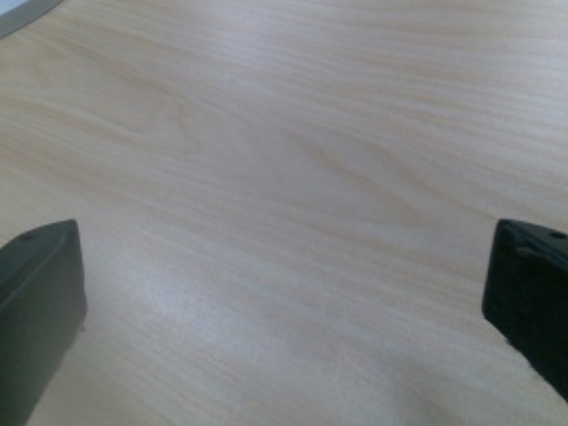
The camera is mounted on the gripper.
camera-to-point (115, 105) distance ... 8.3 inches
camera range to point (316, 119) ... 7.7 inches
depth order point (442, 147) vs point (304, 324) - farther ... point (442, 147)
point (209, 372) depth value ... 5.4 inches
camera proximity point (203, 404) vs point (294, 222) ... point (203, 404)
